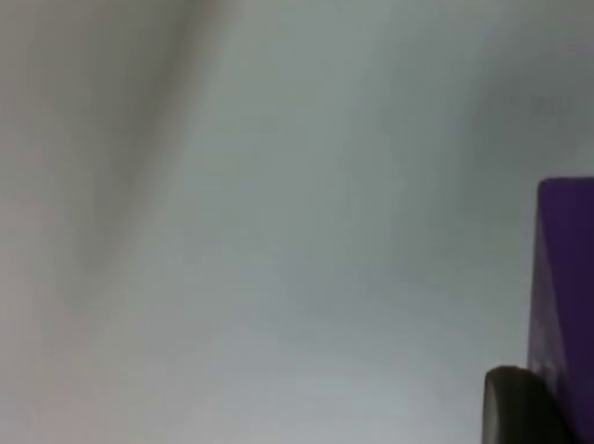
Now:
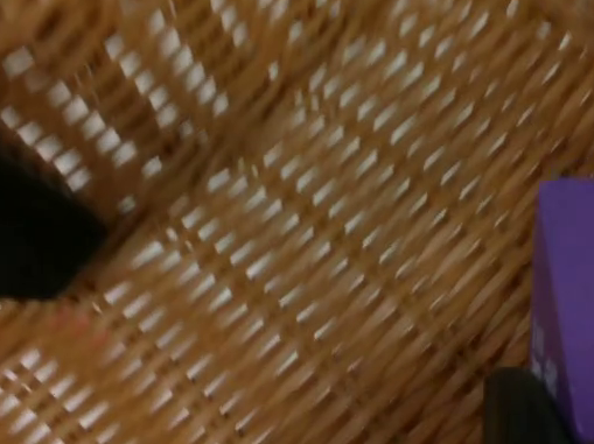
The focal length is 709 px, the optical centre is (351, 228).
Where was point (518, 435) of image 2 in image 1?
on the gripper
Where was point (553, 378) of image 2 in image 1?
on the gripper
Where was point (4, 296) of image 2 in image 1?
out of view
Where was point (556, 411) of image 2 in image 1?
on the gripper
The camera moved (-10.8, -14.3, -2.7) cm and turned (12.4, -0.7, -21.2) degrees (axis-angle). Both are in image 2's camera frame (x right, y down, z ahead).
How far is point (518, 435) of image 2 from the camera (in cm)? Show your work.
Match in image 1: it moves with the camera, so can't triangulate
Depth ~ 9.0 cm
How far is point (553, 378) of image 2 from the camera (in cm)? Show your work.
Match in image 1: it moves with the camera, so can't triangulate
Depth ~ 11.1 cm
